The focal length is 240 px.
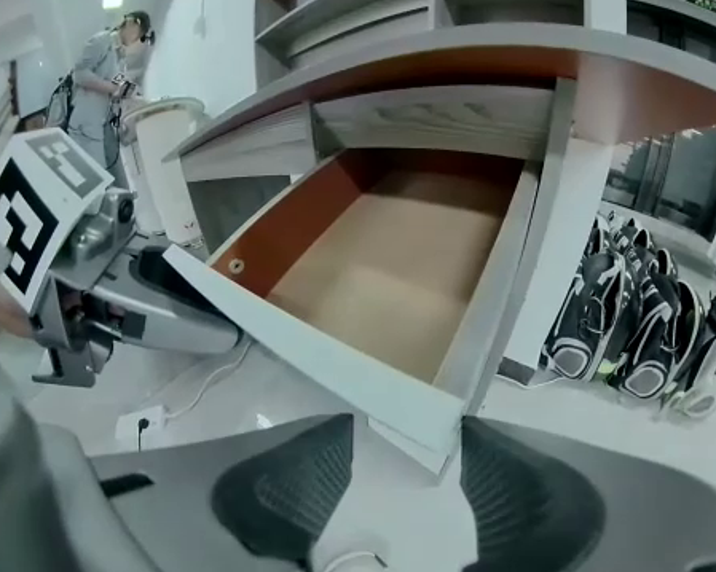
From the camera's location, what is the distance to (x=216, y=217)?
725mm

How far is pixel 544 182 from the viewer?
10.7 centimetres

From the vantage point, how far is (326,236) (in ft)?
0.79

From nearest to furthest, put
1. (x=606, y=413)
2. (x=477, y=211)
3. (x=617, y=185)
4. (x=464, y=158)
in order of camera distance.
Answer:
(x=477, y=211) < (x=464, y=158) < (x=606, y=413) < (x=617, y=185)

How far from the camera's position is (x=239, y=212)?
77.7 cm

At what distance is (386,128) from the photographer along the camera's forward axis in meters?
0.18

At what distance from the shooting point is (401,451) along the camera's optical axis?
0.53m

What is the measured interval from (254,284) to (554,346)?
0.79m

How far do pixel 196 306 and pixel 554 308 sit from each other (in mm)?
661

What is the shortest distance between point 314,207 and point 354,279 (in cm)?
8.4

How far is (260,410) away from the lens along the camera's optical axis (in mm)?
738

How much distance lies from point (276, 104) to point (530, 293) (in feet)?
2.00

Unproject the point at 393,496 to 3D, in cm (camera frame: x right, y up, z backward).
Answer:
(6.1, -49.8, -45.2)

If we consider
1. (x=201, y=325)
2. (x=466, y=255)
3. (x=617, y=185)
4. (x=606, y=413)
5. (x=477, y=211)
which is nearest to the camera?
(x=201, y=325)

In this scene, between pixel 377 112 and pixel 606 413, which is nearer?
pixel 377 112

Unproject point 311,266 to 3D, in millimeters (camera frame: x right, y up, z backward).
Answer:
(-42, 17, -220)

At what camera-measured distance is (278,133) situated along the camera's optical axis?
9.92 inches

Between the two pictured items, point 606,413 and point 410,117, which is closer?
point 410,117

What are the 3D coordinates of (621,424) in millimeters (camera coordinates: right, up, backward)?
(800, -435, -402)

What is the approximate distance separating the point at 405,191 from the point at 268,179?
2.358ft

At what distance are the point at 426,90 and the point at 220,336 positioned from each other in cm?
21.3

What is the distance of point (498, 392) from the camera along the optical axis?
2.054 feet

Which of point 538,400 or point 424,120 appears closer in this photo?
point 424,120
